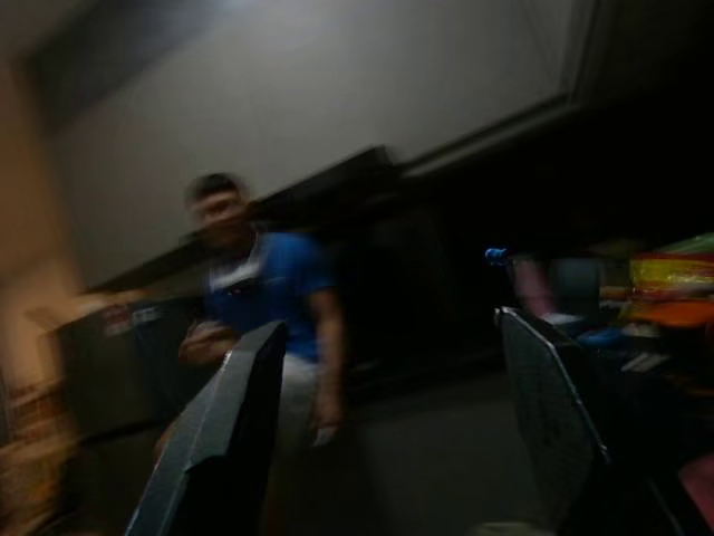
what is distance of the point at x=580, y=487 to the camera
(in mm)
71 mm.
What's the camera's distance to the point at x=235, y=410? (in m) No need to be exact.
0.07 m.
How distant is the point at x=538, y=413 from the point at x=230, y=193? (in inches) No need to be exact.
49 in.
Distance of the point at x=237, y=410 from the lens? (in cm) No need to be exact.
7 cm.
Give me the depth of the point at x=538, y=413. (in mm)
90 mm.
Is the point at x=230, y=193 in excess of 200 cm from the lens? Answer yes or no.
No.
